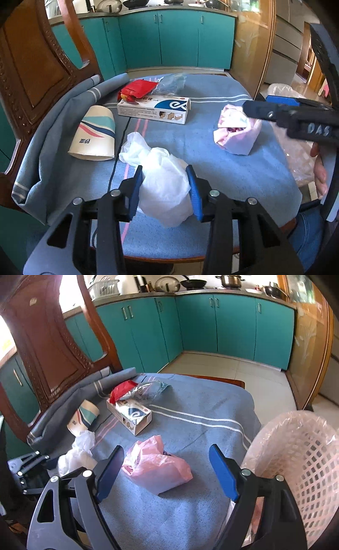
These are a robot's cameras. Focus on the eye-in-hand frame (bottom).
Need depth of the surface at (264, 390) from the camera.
roughly 85.4 centimeters
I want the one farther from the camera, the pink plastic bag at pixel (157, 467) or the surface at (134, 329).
the surface at (134, 329)
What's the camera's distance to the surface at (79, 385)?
roughly 29.0 centimeters
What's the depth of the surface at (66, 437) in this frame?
roughly 25.9 centimeters
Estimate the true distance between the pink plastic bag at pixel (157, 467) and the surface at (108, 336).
roughly 43.0 centimeters
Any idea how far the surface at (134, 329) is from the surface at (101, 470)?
roughly 97.6 centimeters
